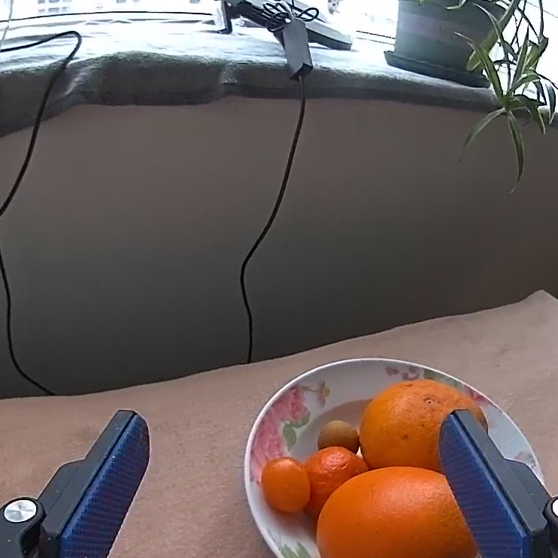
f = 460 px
1. If a tracker's offset is estimated x minus true x (rightward positive), and it put the estimate on the kumquat when the truth was the potted plant, is the offset positive or negative?
negative
2. Would a person facing the camera need to reach to their left to get the potted plant?
yes
3. If the gripper always grabs whichever remaining object is closest to the camera, would it grab the kumquat earlier than the potted plant?
yes
